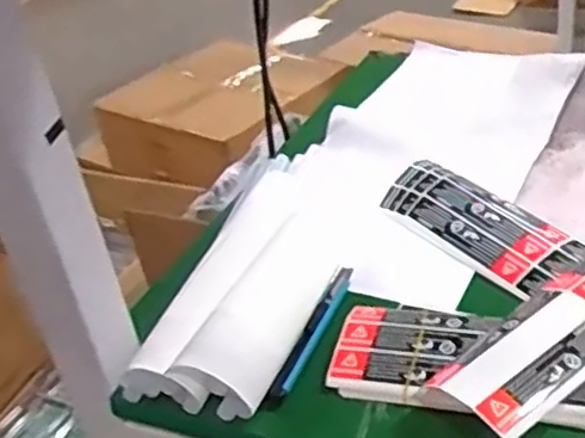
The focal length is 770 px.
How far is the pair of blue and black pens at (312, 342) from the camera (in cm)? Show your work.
Edge pixels: (349, 268), (273, 401)
True span ≈ 10.9 cm
Span in the image = sqrt((349 - 273)^2 + (401 - 268)^2) = 153 px
Distance = focal length * true span / span in the image = 770 * 10.9 / 153 = 54.9 cm
